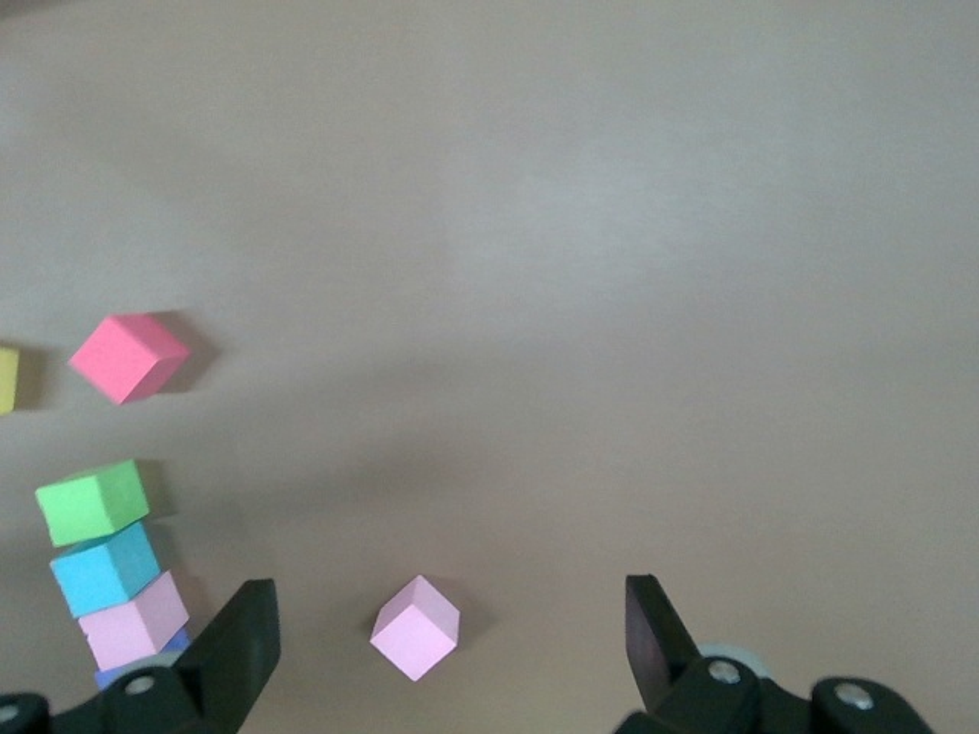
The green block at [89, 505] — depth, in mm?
553
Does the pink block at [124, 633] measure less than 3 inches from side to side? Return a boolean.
True
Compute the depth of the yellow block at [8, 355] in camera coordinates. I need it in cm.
58.1
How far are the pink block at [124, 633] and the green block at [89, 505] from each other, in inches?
5.2
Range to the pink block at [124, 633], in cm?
56.7
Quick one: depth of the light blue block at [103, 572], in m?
0.560
